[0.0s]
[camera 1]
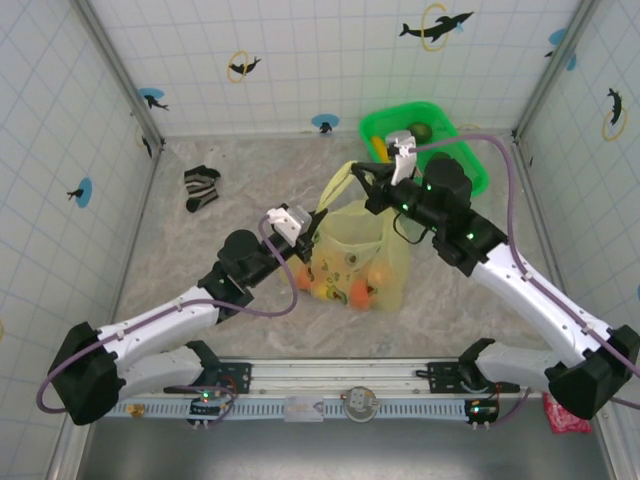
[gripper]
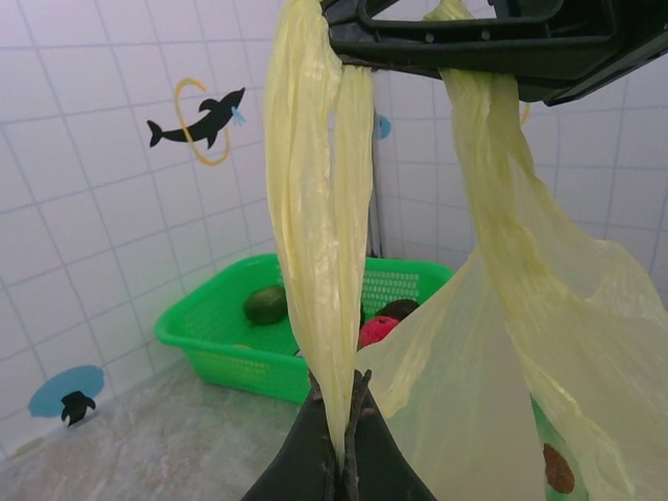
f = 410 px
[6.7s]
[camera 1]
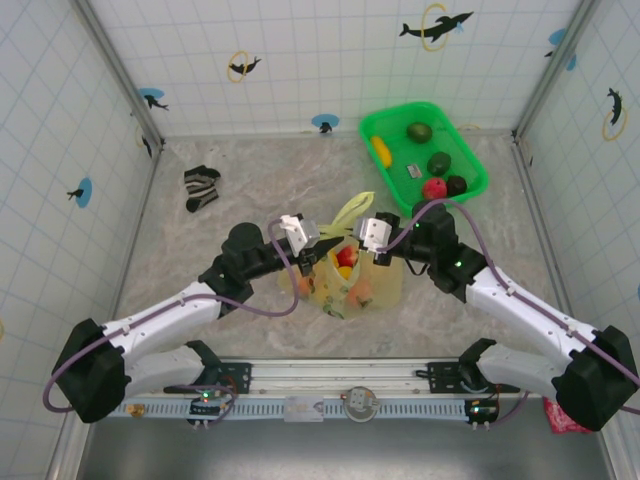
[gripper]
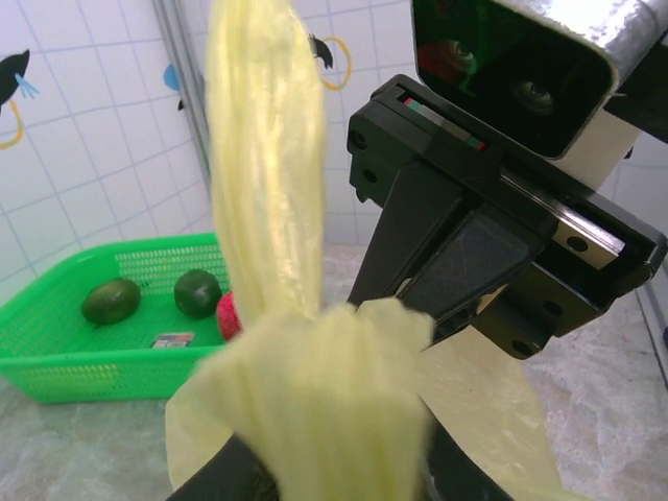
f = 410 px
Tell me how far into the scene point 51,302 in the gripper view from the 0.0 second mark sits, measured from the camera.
0.514 metres from the camera.

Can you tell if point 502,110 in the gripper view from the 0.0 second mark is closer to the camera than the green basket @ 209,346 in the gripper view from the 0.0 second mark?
Yes

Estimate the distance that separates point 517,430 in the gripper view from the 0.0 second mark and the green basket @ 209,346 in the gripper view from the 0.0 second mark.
Around 0.377 metres, point to point.

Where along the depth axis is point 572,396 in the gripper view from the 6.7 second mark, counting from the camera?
The camera is 0.394 metres from point 572,396 in the gripper view from the 6.7 second mark.

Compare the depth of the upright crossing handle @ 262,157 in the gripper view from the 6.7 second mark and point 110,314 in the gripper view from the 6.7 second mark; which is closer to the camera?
Closer: the upright crossing handle @ 262,157 in the gripper view from the 6.7 second mark

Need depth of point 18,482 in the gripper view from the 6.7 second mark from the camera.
Its depth is about 0.394 metres.

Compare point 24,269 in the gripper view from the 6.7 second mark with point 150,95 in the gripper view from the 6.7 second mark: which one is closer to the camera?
Point 24,269 in the gripper view from the 6.7 second mark, by the look of it.

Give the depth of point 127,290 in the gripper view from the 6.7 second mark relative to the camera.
It's about 0.598 metres away.

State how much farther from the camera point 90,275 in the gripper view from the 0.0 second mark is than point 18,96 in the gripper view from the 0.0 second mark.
That's about 0.084 metres.

